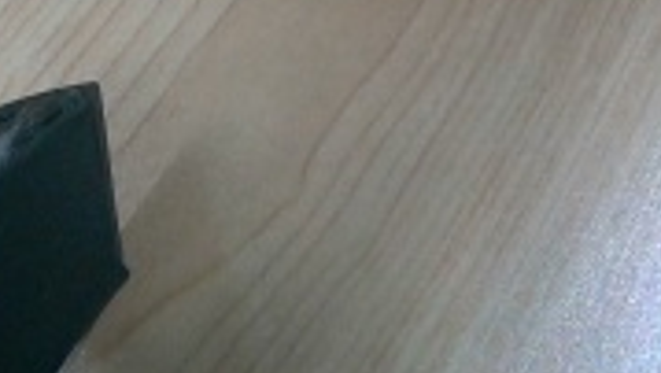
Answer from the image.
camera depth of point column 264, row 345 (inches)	3.8
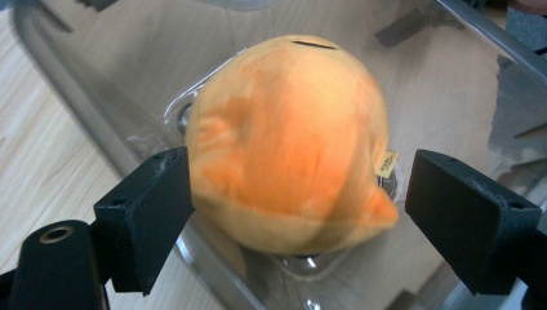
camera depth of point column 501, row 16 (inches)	11.2
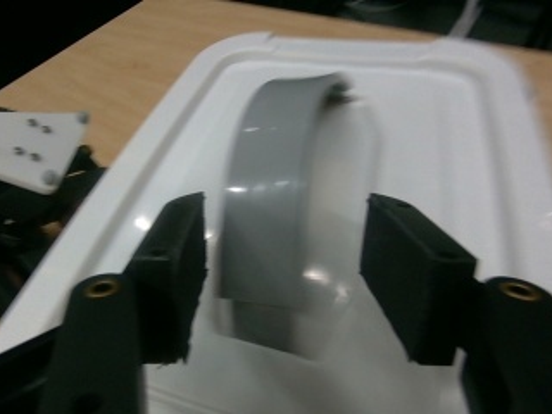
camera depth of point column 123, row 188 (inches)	8.8
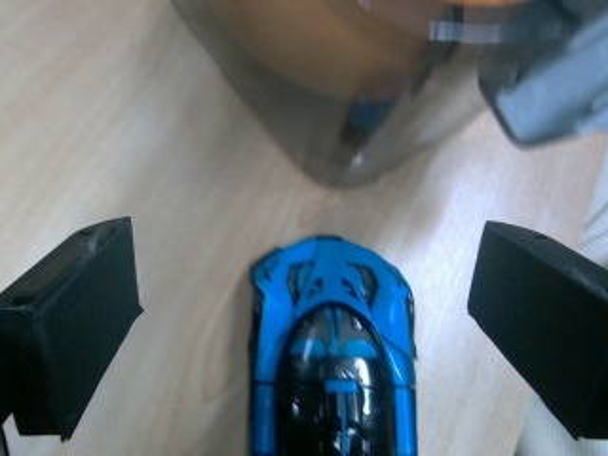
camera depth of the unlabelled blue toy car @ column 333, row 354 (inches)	6.2
